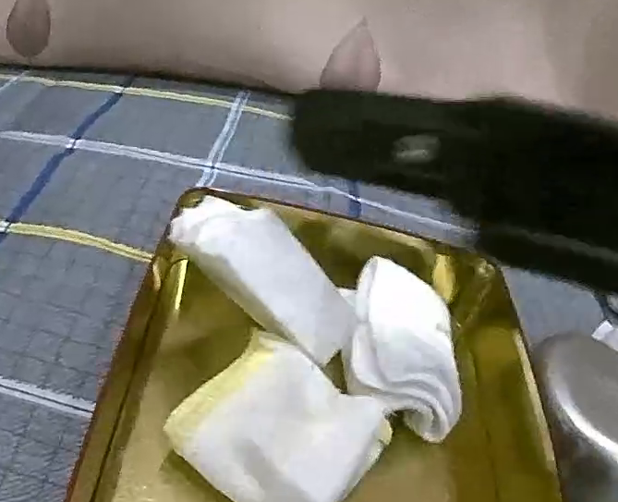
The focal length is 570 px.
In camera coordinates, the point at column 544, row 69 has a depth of 48.2 cm.
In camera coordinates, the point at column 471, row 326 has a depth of 30.5 cm.
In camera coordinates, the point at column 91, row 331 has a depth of 25.4 cm.
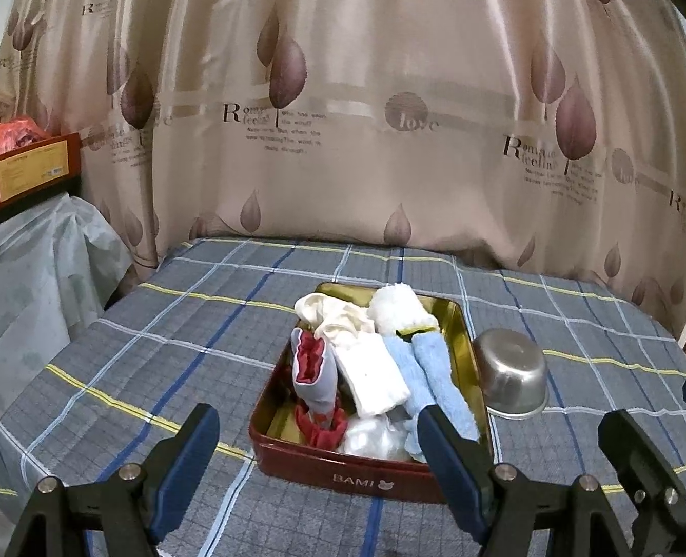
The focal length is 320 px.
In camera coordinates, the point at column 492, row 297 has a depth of 48.5 cm.
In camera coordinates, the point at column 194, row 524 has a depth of 14.8 cm.
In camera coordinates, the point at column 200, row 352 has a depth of 32.0 cm.
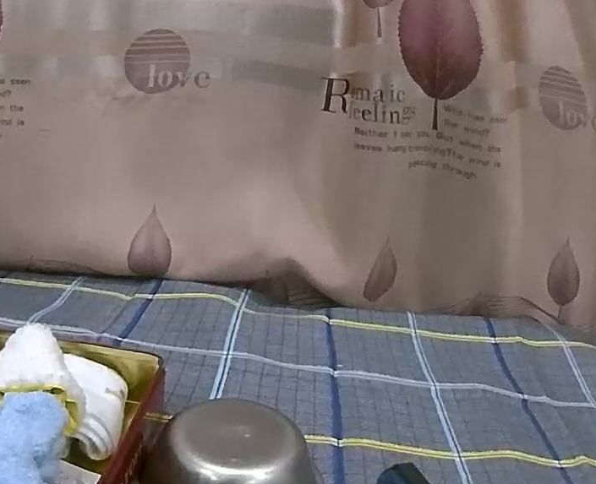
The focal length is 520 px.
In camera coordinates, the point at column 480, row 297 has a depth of 63.5 cm.
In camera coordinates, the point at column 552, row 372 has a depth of 53.9 cm.
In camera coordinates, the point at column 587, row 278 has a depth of 65.0 cm.
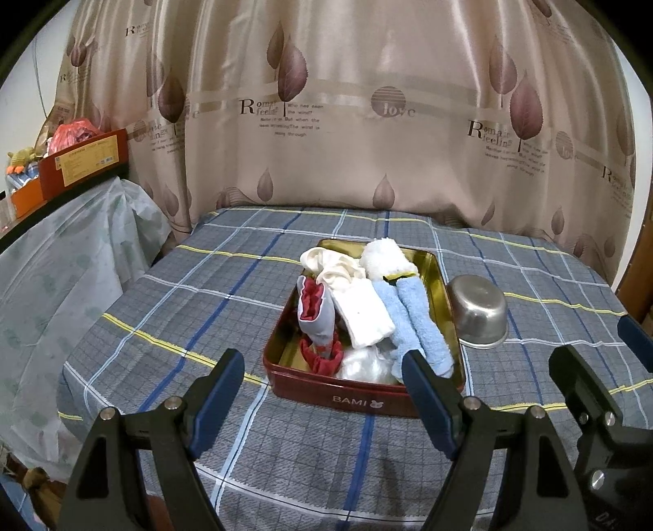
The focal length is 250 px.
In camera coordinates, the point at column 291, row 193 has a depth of 57.9 cm.
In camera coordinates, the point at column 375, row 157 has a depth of 50.3 cm.
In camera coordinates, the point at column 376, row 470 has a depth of 15.5 cm.
